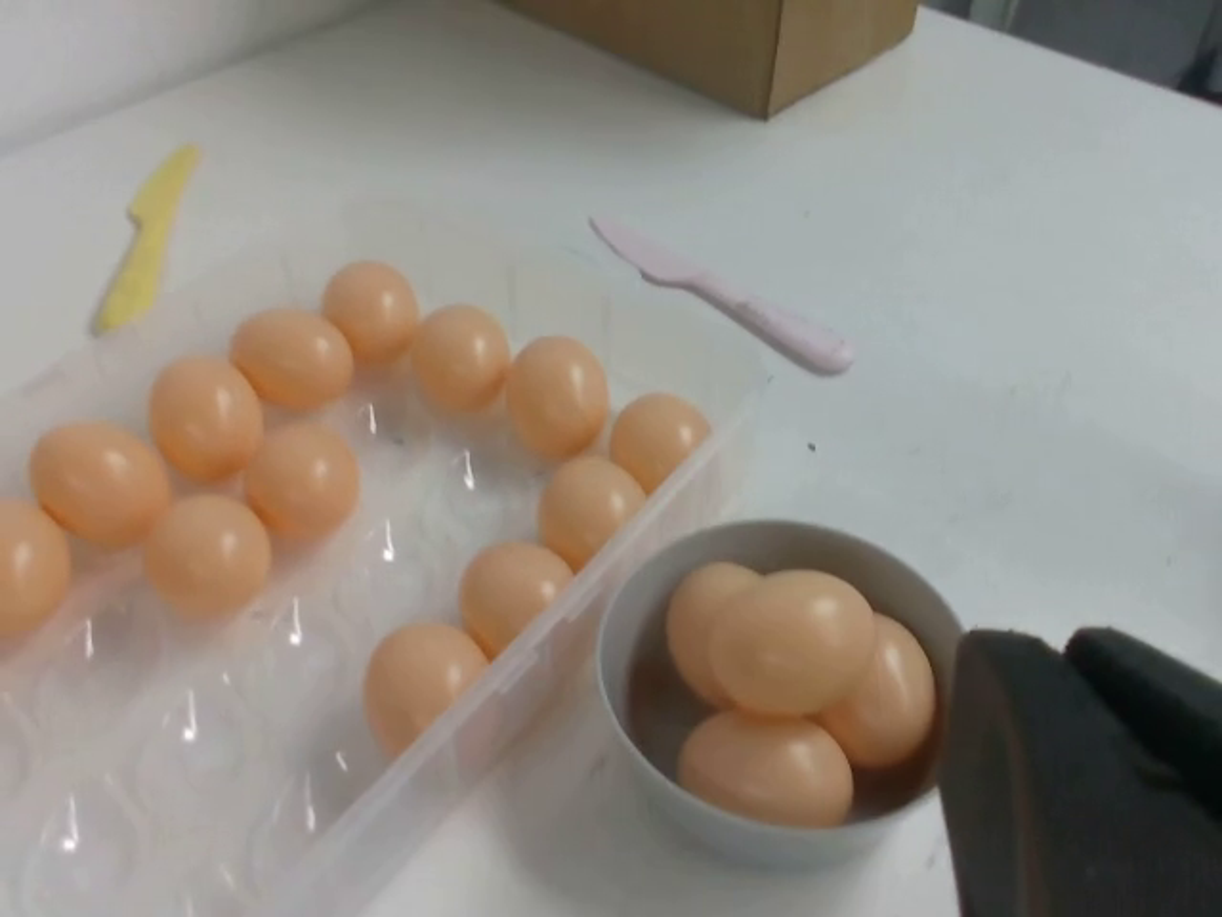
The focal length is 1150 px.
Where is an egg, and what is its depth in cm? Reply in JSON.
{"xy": [558, 400], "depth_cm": 45.7}
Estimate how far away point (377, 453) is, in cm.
48.7
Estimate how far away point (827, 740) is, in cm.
34.3
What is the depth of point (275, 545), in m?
0.443
